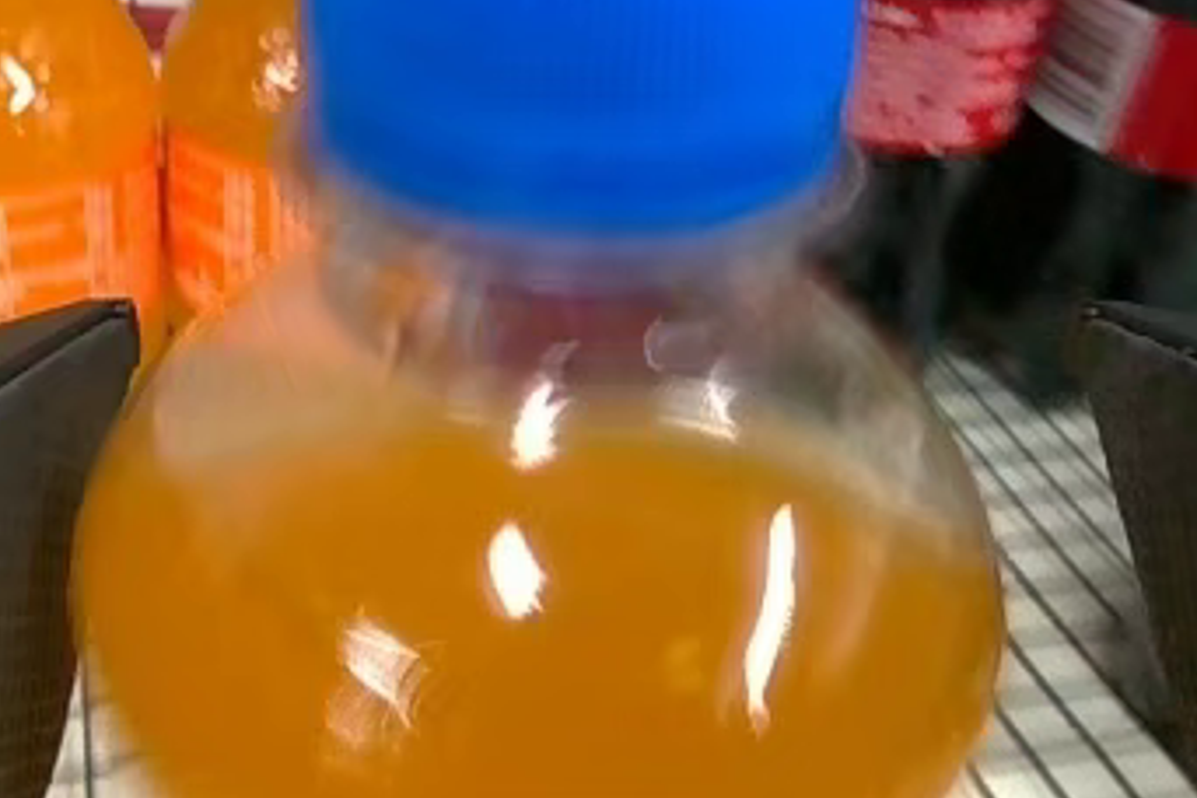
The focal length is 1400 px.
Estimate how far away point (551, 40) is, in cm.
6.3
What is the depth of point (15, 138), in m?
0.232
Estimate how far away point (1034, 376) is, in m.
0.334
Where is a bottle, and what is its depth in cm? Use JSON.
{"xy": [470, 593], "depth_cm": 7.2}
